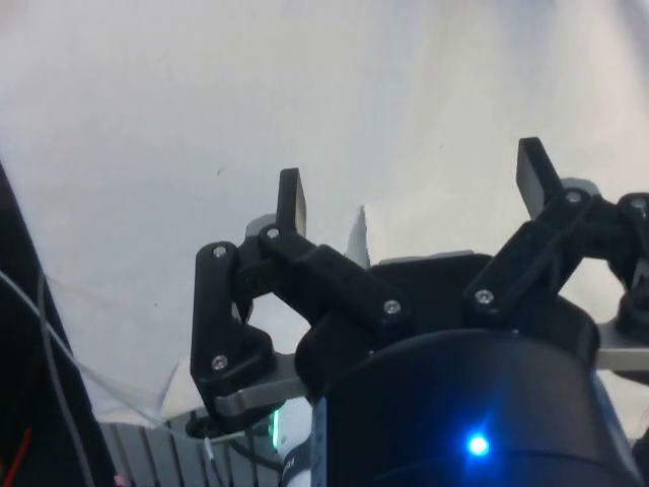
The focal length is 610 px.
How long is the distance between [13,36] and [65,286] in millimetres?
305

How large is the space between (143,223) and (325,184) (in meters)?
0.207

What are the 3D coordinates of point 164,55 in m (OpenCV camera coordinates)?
(-0.146, -0.179, 0.558)

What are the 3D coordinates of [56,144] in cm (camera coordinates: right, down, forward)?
(-26.9, -10.9, 61.8)

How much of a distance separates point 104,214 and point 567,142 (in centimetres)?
48.4

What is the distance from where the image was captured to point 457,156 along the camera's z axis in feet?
2.030

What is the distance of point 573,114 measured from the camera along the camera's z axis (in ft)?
1.918

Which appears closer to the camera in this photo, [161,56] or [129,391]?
[161,56]

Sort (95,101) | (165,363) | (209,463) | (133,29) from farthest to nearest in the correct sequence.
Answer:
(209,463) → (165,363) → (95,101) → (133,29)

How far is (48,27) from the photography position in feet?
1.787

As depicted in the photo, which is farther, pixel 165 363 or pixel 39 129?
pixel 165 363

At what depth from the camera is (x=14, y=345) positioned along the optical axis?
1.234 meters

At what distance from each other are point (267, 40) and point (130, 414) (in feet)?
2.009

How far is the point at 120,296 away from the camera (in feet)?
2.473

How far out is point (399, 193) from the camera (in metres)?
0.646

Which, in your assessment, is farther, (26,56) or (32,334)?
(32,334)

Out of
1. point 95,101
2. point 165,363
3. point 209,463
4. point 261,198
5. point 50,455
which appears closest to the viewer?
point 95,101

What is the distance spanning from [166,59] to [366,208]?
9.66 inches

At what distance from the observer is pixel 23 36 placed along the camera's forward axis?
54.9 cm

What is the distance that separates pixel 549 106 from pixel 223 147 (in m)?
0.315

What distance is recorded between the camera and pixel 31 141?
0.617 metres

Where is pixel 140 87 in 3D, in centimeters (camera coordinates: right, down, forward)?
(-17.4, -15.5, 57.9)

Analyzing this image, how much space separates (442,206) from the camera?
0.657 m
